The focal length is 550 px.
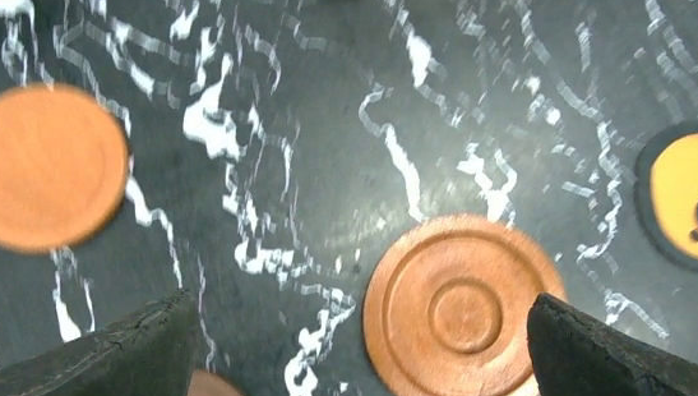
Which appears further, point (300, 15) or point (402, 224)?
point (300, 15)

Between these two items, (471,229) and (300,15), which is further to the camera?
(300,15)

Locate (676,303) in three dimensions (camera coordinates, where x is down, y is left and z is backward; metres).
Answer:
(0.059, -0.185, -0.299)

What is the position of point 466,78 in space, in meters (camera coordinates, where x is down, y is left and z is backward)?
(-0.069, -0.069, -0.323)

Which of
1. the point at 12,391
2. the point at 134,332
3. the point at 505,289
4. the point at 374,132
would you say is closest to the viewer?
the point at 12,391

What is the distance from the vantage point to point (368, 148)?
0.313 m

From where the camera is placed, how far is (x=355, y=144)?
0.313 metres

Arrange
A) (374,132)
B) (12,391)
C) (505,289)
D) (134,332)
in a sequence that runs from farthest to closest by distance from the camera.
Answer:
(374,132) > (505,289) > (134,332) > (12,391)

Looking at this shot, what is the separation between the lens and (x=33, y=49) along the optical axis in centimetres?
32.0

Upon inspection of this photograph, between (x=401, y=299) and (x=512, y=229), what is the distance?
75 millimetres

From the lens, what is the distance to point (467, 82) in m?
0.322

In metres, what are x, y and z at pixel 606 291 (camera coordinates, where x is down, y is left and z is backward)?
(0.052, -0.144, -0.299)

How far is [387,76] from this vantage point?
1.056 ft

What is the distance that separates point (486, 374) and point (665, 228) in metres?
0.134

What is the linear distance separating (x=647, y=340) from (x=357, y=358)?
0.162 meters

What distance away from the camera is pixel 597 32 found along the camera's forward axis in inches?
13.03

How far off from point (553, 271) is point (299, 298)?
13.7 cm

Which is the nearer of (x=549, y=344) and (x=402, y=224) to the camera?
(x=549, y=344)

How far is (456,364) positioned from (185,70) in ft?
0.722

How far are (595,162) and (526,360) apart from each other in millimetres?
121

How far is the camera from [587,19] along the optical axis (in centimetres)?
33.2

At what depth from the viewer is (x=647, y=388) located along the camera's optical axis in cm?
8.2

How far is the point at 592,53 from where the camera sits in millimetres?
328
